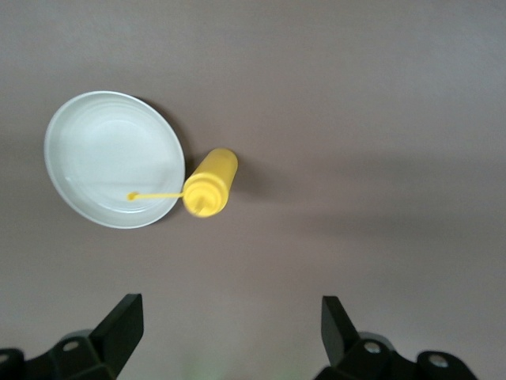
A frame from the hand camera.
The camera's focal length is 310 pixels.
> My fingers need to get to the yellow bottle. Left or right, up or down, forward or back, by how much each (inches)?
1.4 inches left, 1.8 inches up and 5.8 inches forward to get there.
